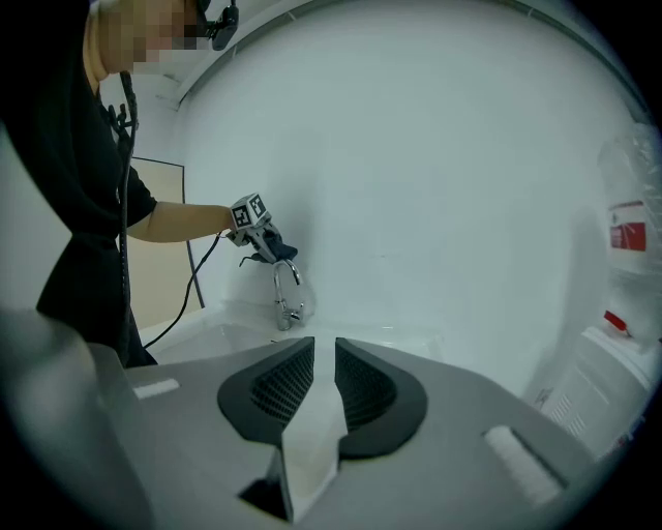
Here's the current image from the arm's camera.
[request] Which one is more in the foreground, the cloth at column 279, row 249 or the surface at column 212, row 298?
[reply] Pretty sure it's the cloth at column 279, row 249.
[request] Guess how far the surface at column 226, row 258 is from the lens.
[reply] 73.0cm.
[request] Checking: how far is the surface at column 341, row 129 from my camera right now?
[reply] Approximately 44.2cm.
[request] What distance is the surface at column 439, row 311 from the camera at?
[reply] Around 39.1cm.
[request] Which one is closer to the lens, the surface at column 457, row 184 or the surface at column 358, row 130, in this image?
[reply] It's the surface at column 457, row 184.
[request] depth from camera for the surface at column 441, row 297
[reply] Looks like 38.7cm.
